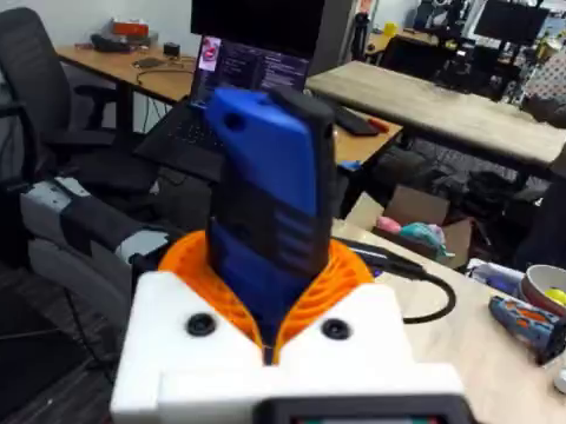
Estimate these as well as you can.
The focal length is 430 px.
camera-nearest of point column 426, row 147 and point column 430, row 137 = point column 430, row 137
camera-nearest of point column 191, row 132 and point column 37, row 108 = point column 191, row 132
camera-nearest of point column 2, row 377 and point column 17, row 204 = point column 17, row 204
